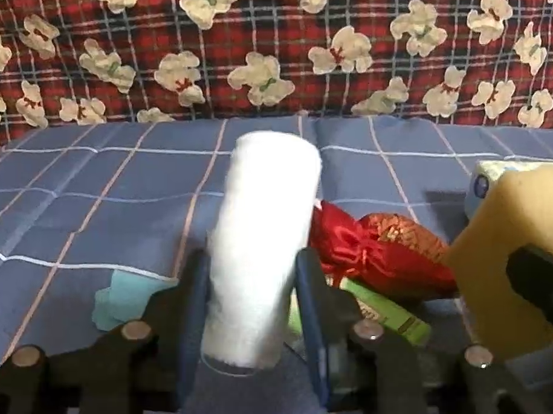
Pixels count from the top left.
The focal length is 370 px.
Is the rolled white towel @ (263, 248) small enough across to fit between gripper fingers set to 6 centimeters? yes
which direction in depth does the blue checked cloth @ (34, 213) travel to get to the rolled white towel @ (263, 248): farther from the camera or closer to it? closer
The rolled white towel @ (263, 248) doesn't move. Which way, right or left, does the blue checked cloth @ (34, 213) need to travel in the image to reach it? right
